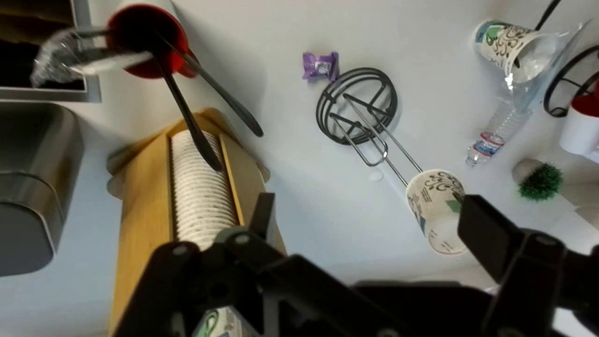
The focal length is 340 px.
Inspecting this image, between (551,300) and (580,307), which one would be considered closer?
(551,300)

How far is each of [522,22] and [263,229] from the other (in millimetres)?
788

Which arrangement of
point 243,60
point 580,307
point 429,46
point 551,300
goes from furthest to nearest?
1. point 429,46
2. point 243,60
3. point 580,307
4. point 551,300

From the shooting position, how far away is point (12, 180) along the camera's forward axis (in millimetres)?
381

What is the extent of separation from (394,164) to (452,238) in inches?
16.78

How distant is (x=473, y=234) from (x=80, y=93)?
57.4 cm

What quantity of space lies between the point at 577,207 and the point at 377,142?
803 mm

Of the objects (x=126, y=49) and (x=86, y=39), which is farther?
(x=126, y=49)

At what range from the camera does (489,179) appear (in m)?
1.024

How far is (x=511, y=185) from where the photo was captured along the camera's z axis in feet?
3.566

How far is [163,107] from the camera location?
1.889 ft

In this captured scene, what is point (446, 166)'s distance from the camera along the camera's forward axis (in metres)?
0.921

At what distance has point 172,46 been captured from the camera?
431mm

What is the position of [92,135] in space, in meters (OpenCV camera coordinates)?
(-0.348, -0.058, 0.571)

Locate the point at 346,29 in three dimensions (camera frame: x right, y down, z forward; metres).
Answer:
(0.076, -0.239, 0.585)

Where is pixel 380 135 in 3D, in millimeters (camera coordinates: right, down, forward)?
(174, -77, 766)

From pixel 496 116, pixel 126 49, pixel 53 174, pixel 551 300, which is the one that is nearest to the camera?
pixel 551 300

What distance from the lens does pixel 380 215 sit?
0.980 m

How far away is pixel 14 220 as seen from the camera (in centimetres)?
36.6

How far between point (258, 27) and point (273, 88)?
0.111 metres

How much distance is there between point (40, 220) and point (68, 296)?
55.6cm

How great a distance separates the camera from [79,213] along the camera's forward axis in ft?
2.182

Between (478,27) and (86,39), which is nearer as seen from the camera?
(86,39)
